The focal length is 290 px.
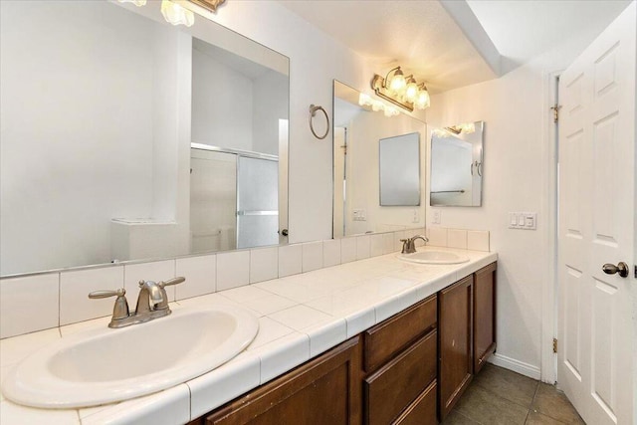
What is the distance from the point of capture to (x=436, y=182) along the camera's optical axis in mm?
2398

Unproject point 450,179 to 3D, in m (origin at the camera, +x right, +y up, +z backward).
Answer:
(1.06, 0.26, -2.32)

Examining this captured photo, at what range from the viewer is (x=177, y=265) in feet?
3.46

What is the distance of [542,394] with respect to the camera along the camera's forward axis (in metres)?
1.80

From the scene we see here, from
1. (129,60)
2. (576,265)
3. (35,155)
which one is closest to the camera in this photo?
(35,155)

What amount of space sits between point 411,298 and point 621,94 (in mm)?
1252

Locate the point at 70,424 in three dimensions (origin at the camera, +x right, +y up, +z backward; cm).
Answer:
(-38, -33, -44)

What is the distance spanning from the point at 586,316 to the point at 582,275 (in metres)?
0.21

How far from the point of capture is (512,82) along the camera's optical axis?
2.04 meters

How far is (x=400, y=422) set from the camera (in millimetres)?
1095

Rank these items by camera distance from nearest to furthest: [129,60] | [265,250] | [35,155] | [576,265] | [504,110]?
[35,155] < [129,60] < [265,250] < [576,265] < [504,110]

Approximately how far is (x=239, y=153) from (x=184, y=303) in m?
0.65

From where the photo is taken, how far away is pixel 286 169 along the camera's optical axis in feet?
4.67

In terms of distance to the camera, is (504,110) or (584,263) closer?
(584,263)

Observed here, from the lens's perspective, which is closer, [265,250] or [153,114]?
[153,114]

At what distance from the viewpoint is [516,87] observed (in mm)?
2027

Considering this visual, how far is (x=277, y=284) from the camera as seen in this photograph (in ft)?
4.13

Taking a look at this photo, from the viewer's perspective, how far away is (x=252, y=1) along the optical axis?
128cm

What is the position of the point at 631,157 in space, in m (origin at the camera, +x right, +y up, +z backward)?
(1.26, 0.22, -1.17)

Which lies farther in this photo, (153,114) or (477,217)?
(477,217)

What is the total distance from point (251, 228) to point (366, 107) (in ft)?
3.85

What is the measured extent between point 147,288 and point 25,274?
0.31m

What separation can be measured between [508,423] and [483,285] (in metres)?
0.75
